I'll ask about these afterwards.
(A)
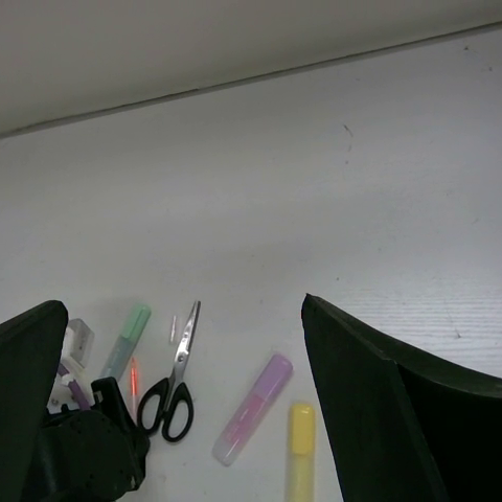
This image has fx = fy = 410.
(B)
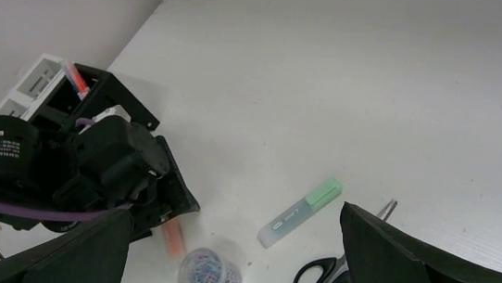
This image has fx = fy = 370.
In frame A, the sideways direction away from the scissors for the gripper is right.
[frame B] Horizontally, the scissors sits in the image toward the right.
